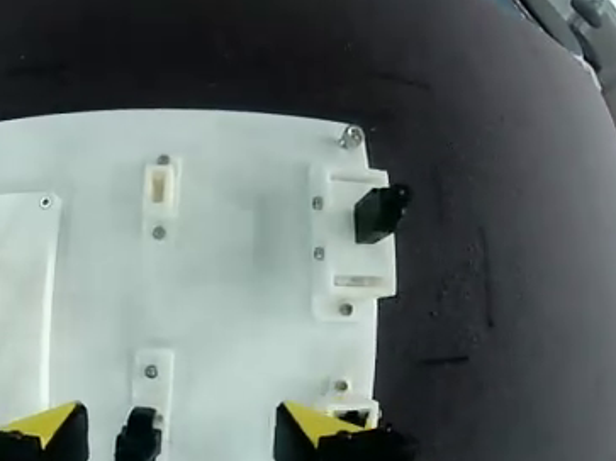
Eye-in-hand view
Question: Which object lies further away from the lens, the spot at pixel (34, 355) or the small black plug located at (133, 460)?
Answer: The spot at pixel (34, 355)

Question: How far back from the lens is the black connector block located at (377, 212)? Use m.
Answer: 0.115 metres

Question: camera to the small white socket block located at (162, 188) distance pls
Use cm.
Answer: 12.9 centimetres

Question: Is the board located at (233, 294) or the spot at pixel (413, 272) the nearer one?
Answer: The board located at (233, 294)

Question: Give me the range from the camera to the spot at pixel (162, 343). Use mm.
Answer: 125 millimetres

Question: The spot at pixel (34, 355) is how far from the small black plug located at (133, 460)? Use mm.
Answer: 65 millimetres

